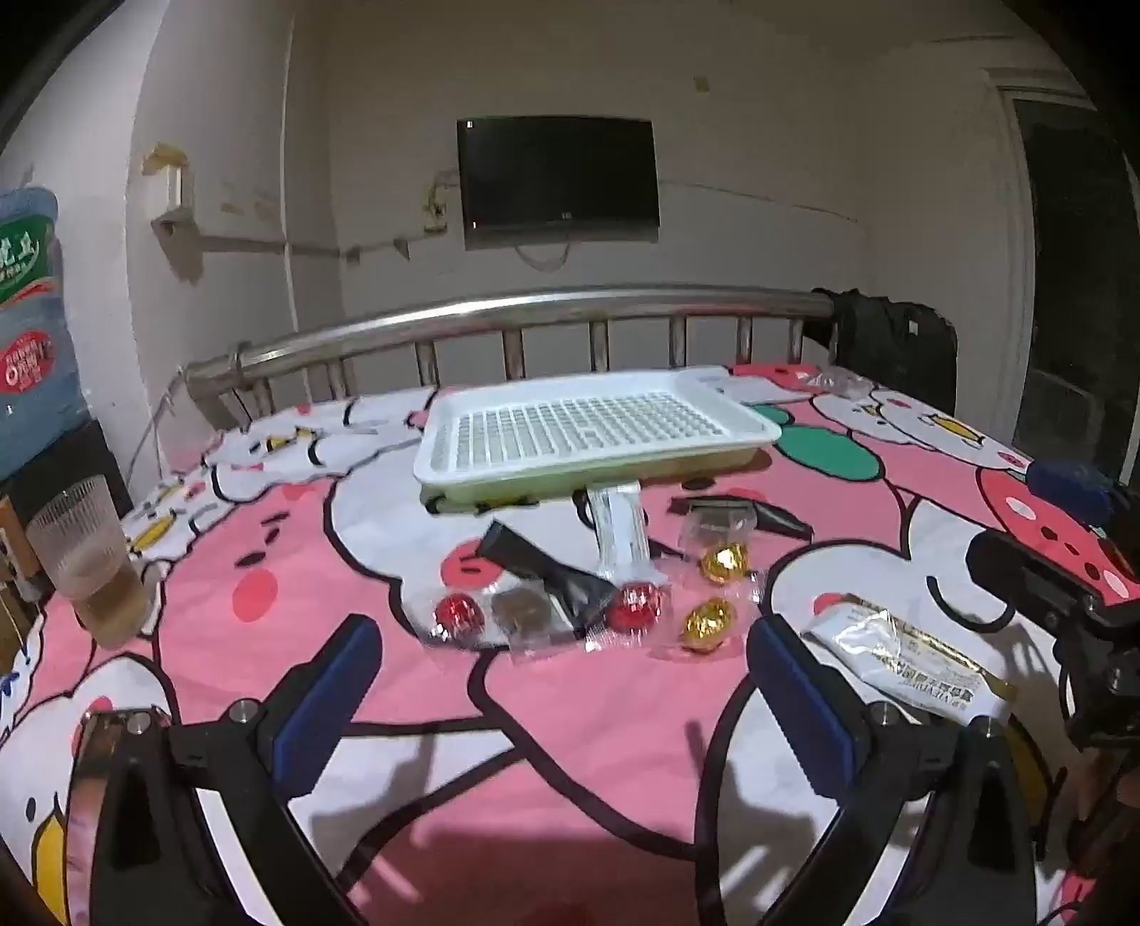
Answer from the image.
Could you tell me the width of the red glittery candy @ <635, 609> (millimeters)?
About 27 mm.
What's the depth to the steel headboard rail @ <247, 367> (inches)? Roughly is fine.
It's roughly 21 in from the lens.
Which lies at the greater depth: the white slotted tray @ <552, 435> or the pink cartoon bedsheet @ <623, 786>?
The white slotted tray is farther.
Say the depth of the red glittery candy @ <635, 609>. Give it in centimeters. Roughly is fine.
Looks like 21 cm.
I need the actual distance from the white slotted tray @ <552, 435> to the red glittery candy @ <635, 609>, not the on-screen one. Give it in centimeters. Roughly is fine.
Just about 26 cm.
